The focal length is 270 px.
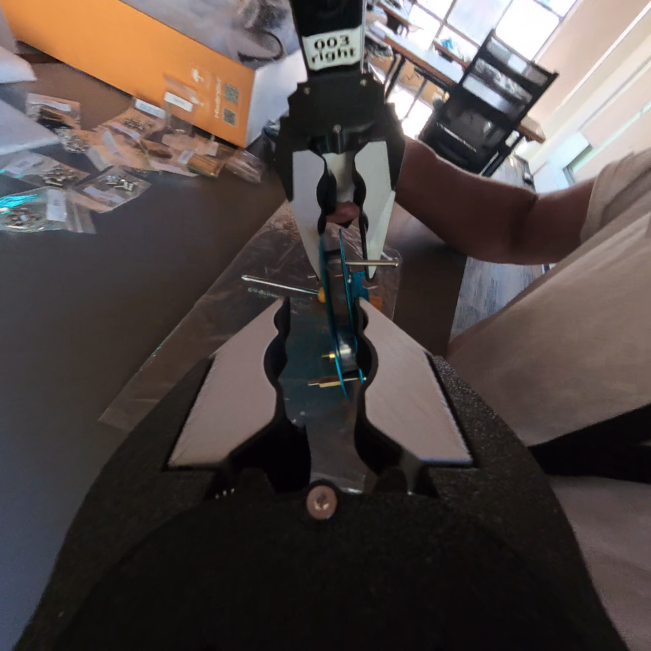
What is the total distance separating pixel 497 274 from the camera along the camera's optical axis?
2157 millimetres

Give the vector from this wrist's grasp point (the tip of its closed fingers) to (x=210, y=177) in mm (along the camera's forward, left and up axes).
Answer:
(167, 134, 159)

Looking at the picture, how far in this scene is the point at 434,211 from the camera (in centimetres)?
36.2

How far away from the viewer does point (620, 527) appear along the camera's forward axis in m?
0.132

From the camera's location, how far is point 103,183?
257mm

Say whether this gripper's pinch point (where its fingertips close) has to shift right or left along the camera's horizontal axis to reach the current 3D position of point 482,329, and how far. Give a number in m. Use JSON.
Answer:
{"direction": "right", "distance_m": 0.166}

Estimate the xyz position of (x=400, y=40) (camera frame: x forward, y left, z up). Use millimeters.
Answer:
(1785, -489, 1860)

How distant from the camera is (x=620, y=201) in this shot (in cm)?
25.9

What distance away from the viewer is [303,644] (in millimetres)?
37

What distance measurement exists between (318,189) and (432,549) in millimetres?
213

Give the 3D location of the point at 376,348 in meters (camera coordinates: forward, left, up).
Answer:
(0.098, -0.018, -0.008)

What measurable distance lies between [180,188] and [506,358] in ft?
1.180

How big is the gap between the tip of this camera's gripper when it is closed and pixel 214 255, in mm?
160

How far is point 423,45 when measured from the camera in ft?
12.712

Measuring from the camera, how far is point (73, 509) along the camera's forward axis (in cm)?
14.0

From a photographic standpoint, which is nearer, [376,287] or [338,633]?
[338,633]

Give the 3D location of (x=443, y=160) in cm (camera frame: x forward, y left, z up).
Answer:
(33.5, -14.4, 20.2)

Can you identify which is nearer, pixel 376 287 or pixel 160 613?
pixel 160 613

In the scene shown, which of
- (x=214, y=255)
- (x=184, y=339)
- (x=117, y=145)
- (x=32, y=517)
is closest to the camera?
(x=32, y=517)

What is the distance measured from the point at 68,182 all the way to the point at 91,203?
3.1cm

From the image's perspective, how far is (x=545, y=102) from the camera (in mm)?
4119

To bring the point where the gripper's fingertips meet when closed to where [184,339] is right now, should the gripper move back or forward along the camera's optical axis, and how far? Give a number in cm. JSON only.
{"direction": "forward", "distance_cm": 5.5}

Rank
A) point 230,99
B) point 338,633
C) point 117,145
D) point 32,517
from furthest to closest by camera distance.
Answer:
1. point 230,99
2. point 117,145
3. point 32,517
4. point 338,633

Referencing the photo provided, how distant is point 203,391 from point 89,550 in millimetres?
38

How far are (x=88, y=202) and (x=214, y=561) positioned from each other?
0.309 meters

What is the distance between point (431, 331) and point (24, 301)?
0.352m

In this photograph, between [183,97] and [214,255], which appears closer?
[214,255]
